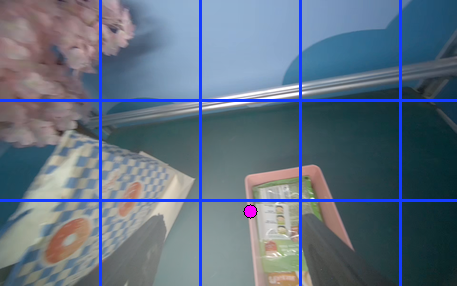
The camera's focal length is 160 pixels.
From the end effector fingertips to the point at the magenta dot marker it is twenty-five centimetres.
